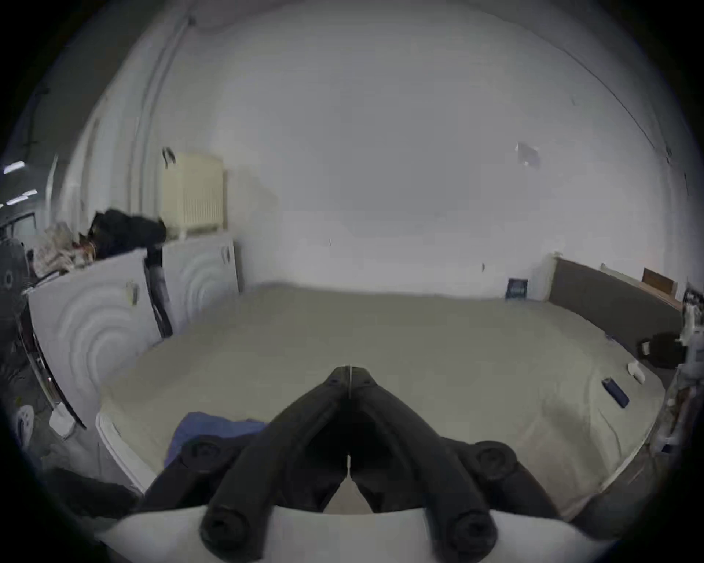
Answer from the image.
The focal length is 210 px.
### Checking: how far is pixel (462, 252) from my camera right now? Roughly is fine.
1149 mm

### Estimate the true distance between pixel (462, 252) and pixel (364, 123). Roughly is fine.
992 mm

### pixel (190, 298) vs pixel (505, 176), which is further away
Pixel (505, 176)

